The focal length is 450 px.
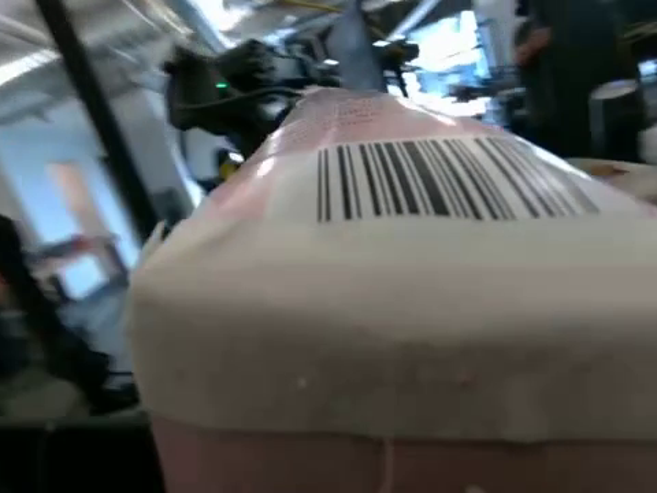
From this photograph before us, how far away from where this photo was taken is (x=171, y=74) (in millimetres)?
417

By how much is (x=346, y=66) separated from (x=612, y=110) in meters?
0.925

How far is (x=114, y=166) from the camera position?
28.83 inches

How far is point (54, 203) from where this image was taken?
366.1cm

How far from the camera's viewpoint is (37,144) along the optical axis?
3.676 meters

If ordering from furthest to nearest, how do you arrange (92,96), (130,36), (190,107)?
(130,36)
(92,96)
(190,107)

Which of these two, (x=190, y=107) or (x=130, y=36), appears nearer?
(x=190, y=107)

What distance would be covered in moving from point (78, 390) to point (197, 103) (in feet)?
2.284

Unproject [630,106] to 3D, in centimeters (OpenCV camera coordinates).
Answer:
(102.4, -47.5, 150.1)

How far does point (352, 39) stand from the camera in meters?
1.320

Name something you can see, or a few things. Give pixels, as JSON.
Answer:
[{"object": "box", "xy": [440, 274]}]

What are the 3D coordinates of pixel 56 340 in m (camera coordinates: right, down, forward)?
(-0.502, 0.173, 0.807)

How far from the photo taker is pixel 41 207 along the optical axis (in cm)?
361.3

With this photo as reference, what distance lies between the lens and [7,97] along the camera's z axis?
378.9cm

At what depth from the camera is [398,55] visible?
1.475 m

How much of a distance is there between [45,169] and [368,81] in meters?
3.411

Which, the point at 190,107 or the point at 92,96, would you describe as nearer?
the point at 190,107

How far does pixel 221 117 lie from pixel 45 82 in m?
4.338
